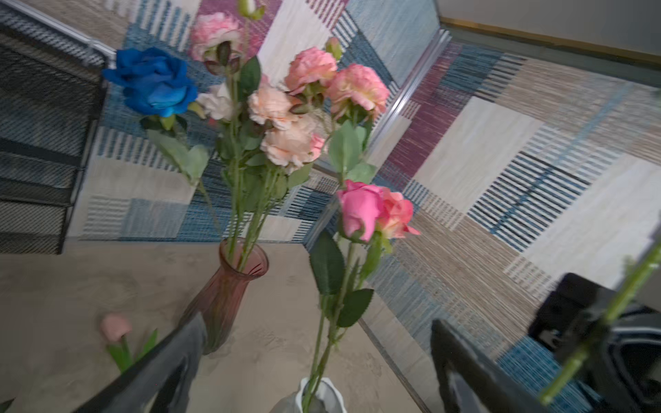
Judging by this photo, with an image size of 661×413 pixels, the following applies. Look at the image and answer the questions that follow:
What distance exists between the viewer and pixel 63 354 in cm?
35.4

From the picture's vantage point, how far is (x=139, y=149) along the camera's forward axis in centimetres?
49.3

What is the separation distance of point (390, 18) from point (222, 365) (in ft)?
2.966

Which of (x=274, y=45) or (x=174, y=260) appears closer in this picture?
(x=274, y=45)

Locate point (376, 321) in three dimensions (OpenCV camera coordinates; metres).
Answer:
(0.204, 0.412, 0.839)

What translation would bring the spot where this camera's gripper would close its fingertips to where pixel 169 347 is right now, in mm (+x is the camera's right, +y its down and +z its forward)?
(-50, -5, -18)

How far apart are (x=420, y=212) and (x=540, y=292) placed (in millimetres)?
342

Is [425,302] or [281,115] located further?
[425,302]

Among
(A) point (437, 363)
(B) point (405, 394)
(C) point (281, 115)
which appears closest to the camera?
(A) point (437, 363)

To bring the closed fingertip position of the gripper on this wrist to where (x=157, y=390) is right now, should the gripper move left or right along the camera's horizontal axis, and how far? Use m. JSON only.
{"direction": "left", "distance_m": 0.051}

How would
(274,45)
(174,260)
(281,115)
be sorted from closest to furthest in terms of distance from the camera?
(281,115) < (274,45) < (174,260)

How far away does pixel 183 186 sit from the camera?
0.594 m

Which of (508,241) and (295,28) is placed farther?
(508,241)

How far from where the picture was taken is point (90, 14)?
0.332 m

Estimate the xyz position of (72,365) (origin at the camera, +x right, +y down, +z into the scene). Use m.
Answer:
(-0.375, 0.236, 0.351)

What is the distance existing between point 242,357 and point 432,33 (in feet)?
3.410

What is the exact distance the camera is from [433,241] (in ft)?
2.442

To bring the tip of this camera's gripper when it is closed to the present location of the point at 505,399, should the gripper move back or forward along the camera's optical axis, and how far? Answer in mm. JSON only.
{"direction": "back", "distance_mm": 37}

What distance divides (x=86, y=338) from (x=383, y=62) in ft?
3.003

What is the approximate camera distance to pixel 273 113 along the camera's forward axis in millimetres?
313

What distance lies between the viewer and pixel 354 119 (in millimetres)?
288

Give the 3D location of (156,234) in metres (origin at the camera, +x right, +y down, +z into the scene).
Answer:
(-0.432, 0.084, 0.614)

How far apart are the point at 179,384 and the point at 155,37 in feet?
1.631

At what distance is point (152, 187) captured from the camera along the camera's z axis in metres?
0.546

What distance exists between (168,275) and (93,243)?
6.54 inches

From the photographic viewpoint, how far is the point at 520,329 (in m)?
0.591

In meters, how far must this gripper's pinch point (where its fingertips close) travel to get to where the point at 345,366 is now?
0.670
